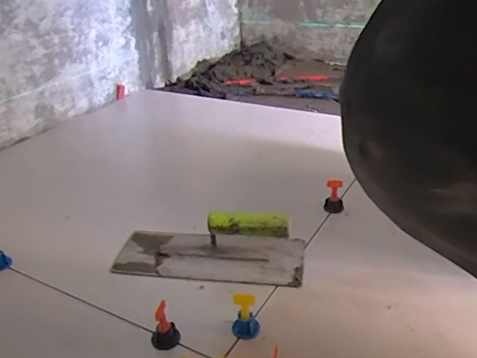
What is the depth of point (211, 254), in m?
0.637
